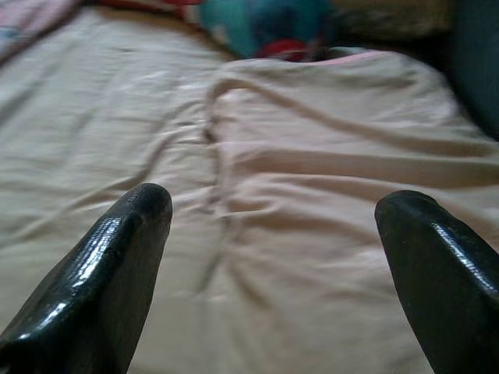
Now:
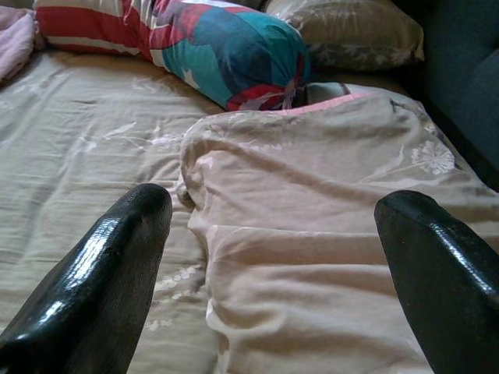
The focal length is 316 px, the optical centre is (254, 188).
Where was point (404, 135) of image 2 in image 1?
[410, 86]
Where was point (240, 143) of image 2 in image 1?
[260, 83]
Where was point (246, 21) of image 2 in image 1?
out of view
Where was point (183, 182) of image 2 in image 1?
[204, 120]
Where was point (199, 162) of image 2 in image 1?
[221, 98]
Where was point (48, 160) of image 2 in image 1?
[88, 95]
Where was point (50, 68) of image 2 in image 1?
[92, 19]
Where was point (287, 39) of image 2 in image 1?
out of view
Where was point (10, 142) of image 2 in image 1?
[56, 77]
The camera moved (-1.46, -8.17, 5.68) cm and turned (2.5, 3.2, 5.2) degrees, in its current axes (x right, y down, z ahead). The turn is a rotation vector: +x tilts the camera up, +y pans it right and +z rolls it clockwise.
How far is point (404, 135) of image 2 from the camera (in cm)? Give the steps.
In image 1: (410, 86)
Lens distortion: small
With the camera's turn undone = (410, 86) rotated by (-2.5, -3.2, -5.2) degrees = (378, 91)
Parallax in y = 91 - 135 = -44 px
Pixels from centre = 91 - 188 = -97 px
Depth = (focal length · move down - pixels from centre · move ahead) / parallax = (316 · (-8.17) - (-97) · 5.68) / (-44) = (-2581.72 - (-550.96)) / (-44) = -2030.76 / (-44) = 46.2 cm
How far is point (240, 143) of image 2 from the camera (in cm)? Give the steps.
In image 1: (260, 83)
Lens distortion: small
With the camera's turn undone = (260, 83) rotated by (-2.5, -3.2, -5.2) degrees = (234, 99)
Parallax in y = 99 - 143 = -44 px
Pixels from centre = 99 - 188 = -89 px
Depth = (focal length · move down - pixels from centre · move ahead) / parallax = (316 · (-8.17) - (-89) · 5.68) / (-44) = (-2581.72 - (-505.52)) / (-44) = -2076.2 / (-44) = 47.2 cm
